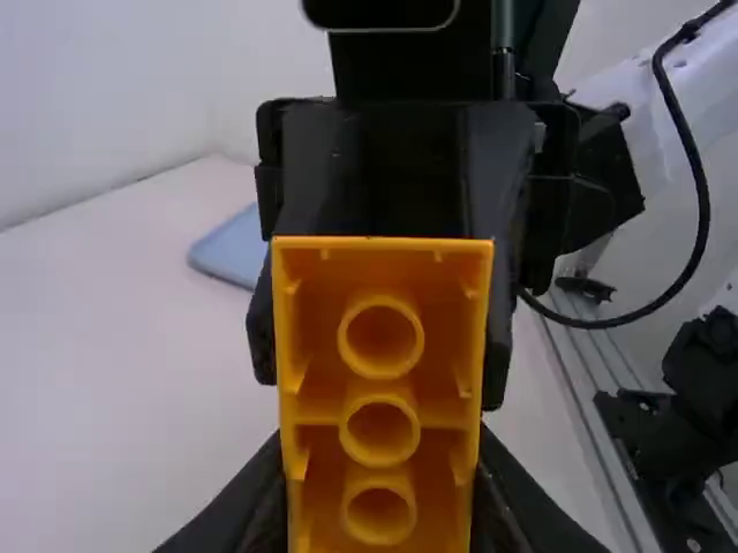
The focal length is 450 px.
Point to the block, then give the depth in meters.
[383, 398], 0.08 m
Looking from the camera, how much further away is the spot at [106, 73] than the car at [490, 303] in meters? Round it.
No car in view.
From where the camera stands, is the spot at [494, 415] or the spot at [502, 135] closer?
spot at [502, 135]
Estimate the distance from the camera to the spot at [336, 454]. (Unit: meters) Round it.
0.08
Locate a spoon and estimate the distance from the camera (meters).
Spoon not found.
